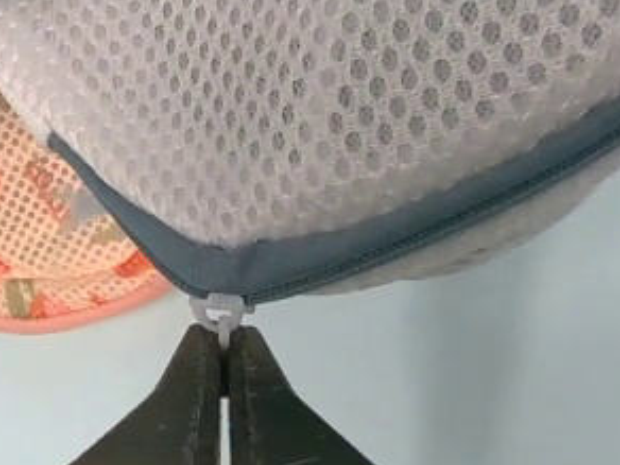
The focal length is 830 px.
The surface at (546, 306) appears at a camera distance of 23 cm.
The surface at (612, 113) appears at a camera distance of 11 cm.
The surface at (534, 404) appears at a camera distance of 23 cm.
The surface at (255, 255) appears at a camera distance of 13 cm.
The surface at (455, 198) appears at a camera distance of 12 cm.
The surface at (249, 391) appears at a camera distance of 11 cm.
